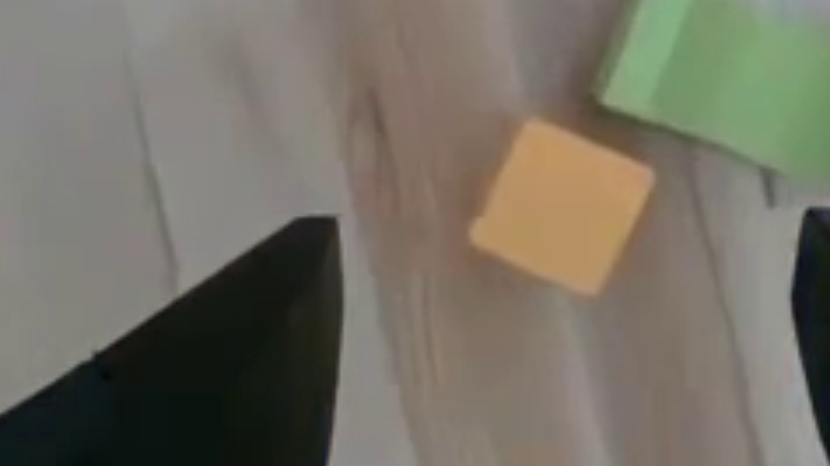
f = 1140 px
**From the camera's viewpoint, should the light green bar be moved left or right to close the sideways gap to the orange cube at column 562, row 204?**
left

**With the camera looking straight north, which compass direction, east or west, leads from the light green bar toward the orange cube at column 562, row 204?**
west

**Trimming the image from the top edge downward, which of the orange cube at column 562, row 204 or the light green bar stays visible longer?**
the orange cube

